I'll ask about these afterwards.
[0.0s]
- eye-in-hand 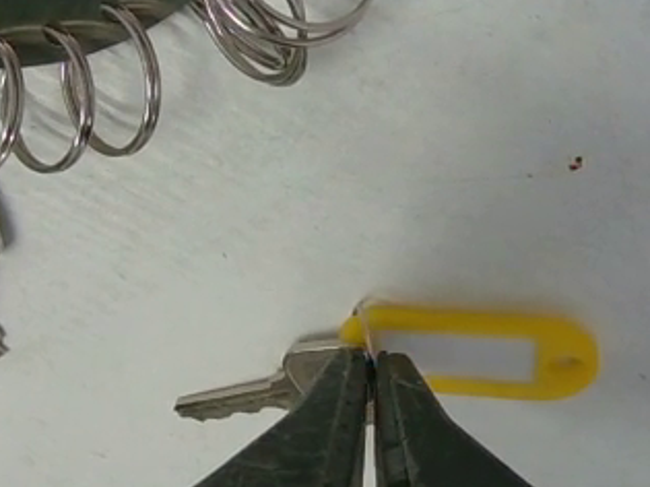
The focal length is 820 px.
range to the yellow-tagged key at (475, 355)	0.152m.
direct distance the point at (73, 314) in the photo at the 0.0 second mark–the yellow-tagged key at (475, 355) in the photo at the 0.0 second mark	0.083m.
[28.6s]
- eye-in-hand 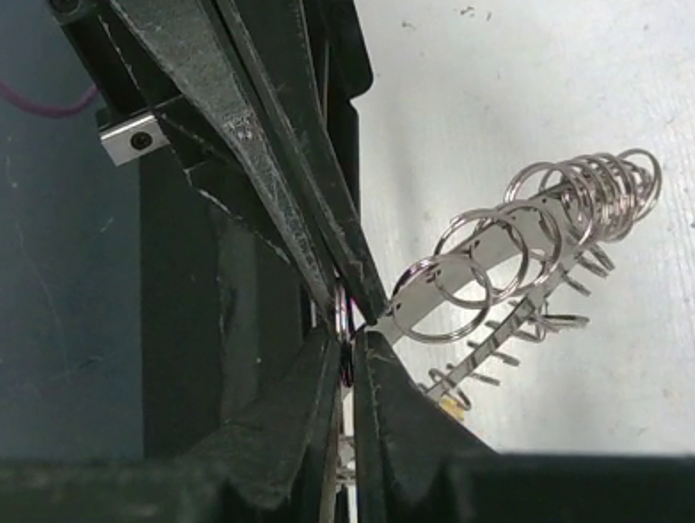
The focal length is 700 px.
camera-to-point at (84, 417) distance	0.533m.
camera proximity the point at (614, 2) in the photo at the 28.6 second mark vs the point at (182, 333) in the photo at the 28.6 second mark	The point at (614, 2) in the photo at the 28.6 second mark.
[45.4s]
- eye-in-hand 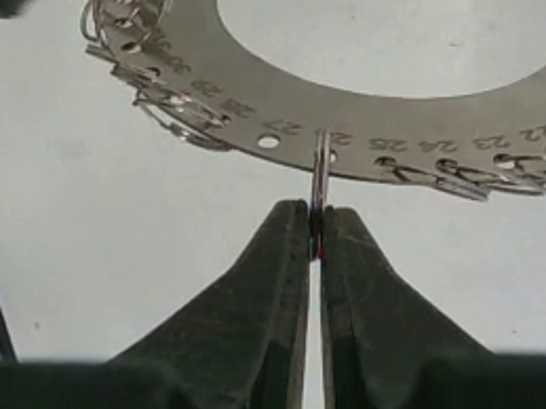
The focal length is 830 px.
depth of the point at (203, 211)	0.406m.
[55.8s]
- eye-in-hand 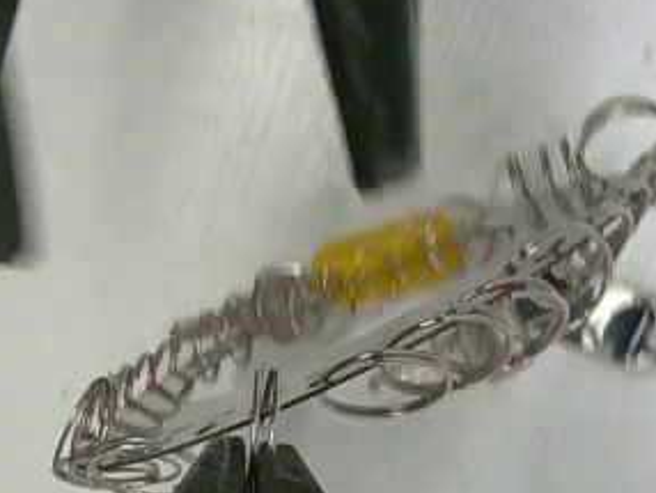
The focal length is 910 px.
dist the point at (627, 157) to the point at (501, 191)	0.036m.
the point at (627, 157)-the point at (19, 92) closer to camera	The point at (627, 157).
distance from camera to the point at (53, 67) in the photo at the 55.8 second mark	0.307m.
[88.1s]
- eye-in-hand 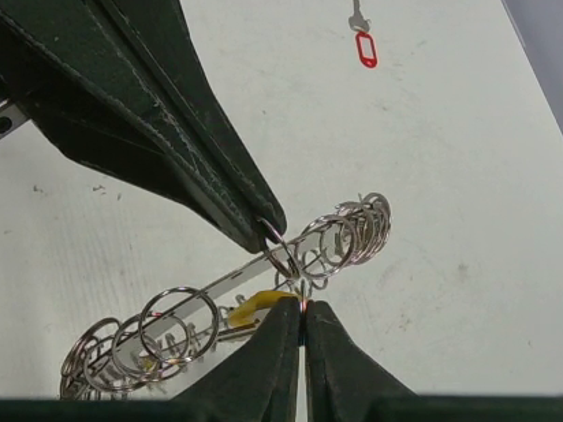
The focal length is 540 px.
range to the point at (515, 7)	0.780m.
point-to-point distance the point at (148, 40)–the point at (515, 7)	0.791m.
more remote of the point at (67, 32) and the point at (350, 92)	The point at (350, 92).
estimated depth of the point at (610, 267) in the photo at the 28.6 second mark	0.390m.
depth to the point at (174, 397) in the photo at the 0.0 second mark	0.182m.
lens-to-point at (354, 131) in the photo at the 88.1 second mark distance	0.558m.
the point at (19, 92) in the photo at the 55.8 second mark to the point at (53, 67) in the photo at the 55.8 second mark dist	0.016m.
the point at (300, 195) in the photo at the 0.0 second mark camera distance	0.139m.
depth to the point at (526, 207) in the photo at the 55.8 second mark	0.276m.
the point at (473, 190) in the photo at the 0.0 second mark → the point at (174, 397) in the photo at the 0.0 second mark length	0.087m.
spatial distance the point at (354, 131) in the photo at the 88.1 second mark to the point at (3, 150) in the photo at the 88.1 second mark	0.319m.
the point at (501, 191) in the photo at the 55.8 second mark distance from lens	0.277m.
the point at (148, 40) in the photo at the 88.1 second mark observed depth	0.132m.
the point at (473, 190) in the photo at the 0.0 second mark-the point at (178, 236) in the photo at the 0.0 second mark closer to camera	The point at (473, 190) in the photo at the 0.0 second mark.
